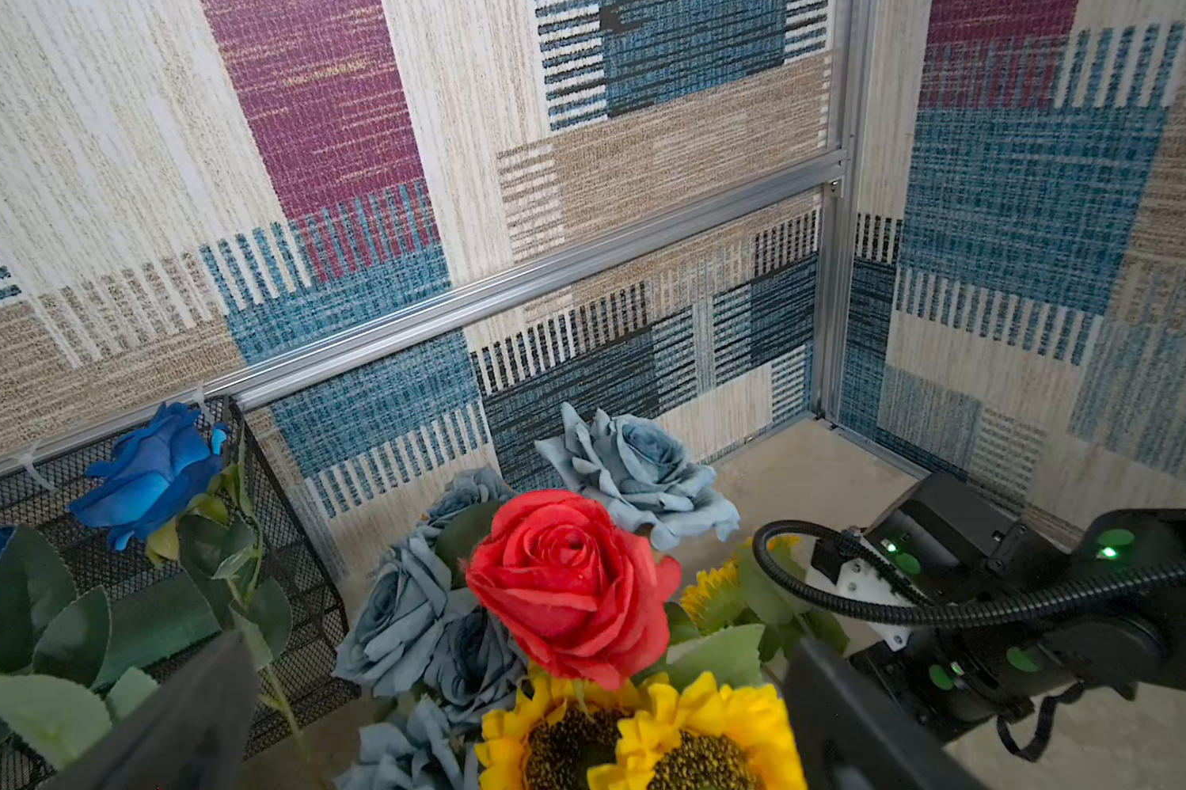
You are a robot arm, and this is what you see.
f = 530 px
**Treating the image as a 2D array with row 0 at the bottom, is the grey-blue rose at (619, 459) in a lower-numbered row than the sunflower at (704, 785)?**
no

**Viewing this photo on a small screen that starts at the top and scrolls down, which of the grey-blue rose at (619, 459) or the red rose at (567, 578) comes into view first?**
the grey-blue rose

